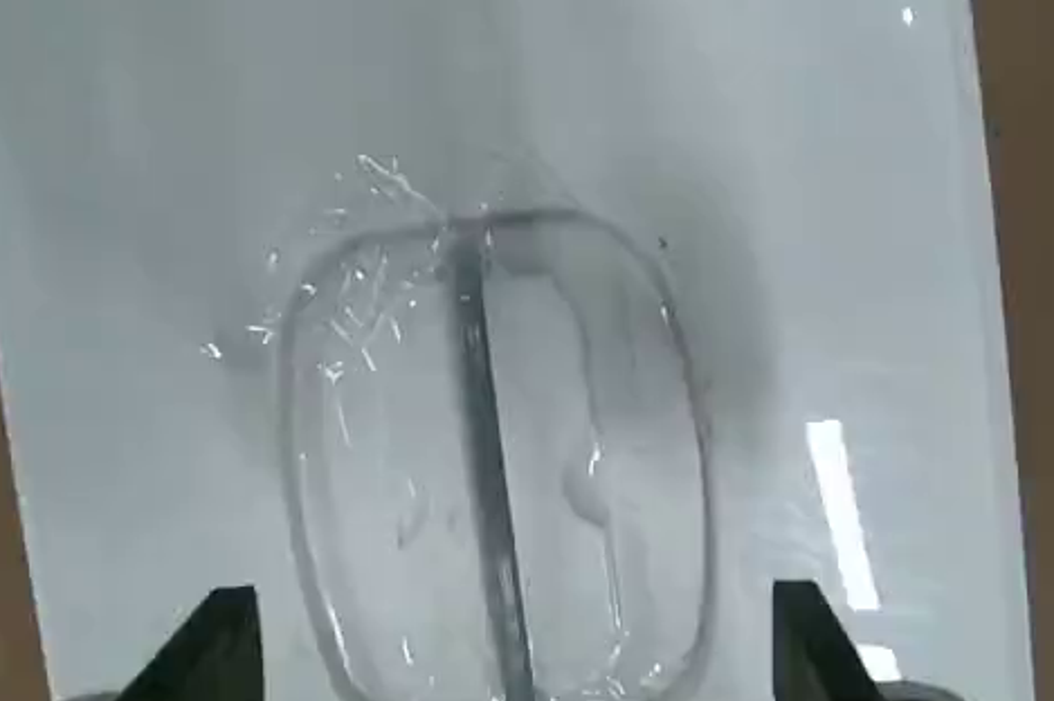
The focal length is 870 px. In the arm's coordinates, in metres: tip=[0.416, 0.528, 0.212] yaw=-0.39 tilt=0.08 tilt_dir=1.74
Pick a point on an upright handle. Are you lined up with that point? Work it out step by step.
Upright handle: at (491, 506)
Where the gripper would land: (542, 518)
Gap right in the image ≈ -0.012 m
Gap up in the image ≈ 0.003 m
Image right, in the arm's axes = (cos(yaw), sin(yaw)) = (cos(-0.39), sin(-0.39)) = (0.925, -0.380)
Image up, in the arm's axes = (-sin(yaw), cos(yaw)) = (0.380, 0.925)
Move = gap right × image right + gap up × image up = -0.012 × (0.925, -0.380) + 0.003 × (0.380, 0.925) = (-0.010, 0.007) m
Target = tip + move = (0.416, 0.528) + (-0.010, 0.007) = (0.406, 0.535) m
Length of the move = √((-0.010)² + 0.007²) = 0.012 m
Lined up (within 0.02 m)? 0.012 < 0.02, so yes
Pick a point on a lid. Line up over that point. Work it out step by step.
Lid: at (142, 304)
Where the gripper would land: (542, 518)
Gap right in the image ≈ -0.091 m
Gap up in the image ≈ 0.049 m
Image right, in the arm's axes = (cos(yaw), sin(yaw)) = (cos(-0.39), sin(-0.39)) = (0.925, -0.380)
Image up, in the arm's axes = (-sin(yaw), cos(yaw)) = (0.380, 0.925)
Move = gap right × image right + gap up × image up = -0.091 × (0.925, -0.380) + 0.049 × (0.380, 0.925) = (-0.066, 0.080) m
Target = tip + move = (0.416, 0.528) + (-0.066, 0.080) = (0.350, 0.608) m
Length of the move = √((-0.066)² + 0.080²) = 0.104 m
Lined up already (within 0.02 m)? 0.104 ≥ 0.02, so no
